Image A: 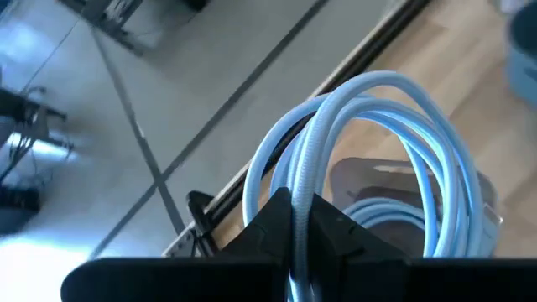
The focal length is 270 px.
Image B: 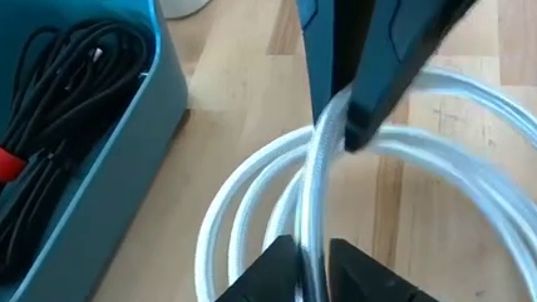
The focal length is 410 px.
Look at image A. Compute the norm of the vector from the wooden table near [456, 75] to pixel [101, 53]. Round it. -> About 367 cm, straight-line.
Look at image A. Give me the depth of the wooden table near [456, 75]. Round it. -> Around 33 cm.
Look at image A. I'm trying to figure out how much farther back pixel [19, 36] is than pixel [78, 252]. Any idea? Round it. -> By about 132 cm.
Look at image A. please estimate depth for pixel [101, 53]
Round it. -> Around 309 cm.
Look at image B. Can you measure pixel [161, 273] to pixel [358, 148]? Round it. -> approx 12 cm
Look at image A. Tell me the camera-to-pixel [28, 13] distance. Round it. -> Roughly 333 cm.
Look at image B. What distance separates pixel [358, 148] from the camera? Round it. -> Somewhere near 13 cm.
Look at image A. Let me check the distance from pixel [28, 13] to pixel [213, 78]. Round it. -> Close to 317 cm.
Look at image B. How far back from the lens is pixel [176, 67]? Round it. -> About 22 cm.
